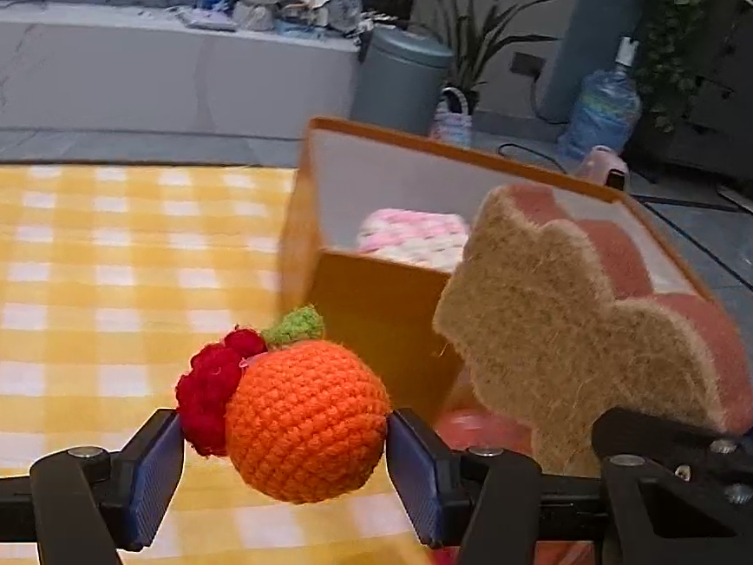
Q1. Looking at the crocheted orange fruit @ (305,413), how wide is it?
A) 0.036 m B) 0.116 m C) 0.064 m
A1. A

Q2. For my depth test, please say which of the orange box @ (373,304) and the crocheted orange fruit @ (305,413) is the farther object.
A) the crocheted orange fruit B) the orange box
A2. B

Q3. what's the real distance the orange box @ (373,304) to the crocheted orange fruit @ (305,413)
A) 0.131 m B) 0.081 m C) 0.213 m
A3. C

